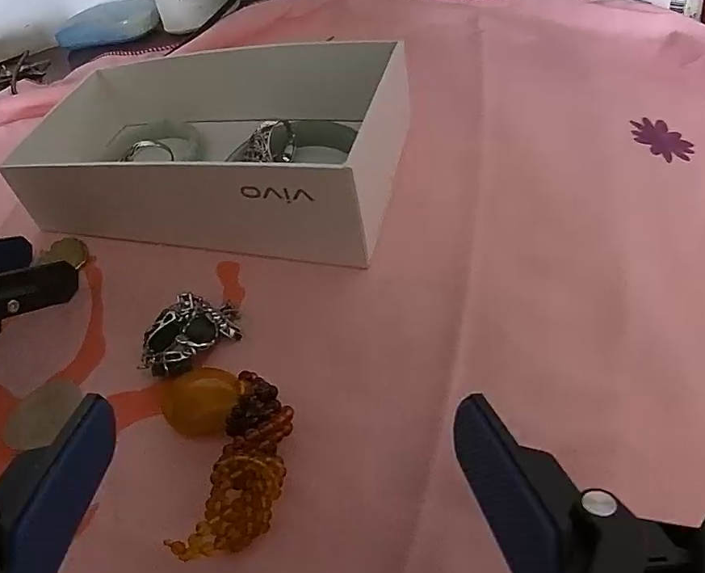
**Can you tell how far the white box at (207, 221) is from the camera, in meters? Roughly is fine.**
0.18 m

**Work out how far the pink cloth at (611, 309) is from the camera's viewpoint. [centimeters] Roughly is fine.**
15 cm

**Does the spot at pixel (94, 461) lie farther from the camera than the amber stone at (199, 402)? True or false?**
false

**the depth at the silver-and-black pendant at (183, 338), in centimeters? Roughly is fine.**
16 cm

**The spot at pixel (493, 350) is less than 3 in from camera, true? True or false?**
false

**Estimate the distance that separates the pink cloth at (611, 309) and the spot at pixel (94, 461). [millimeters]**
156 mm

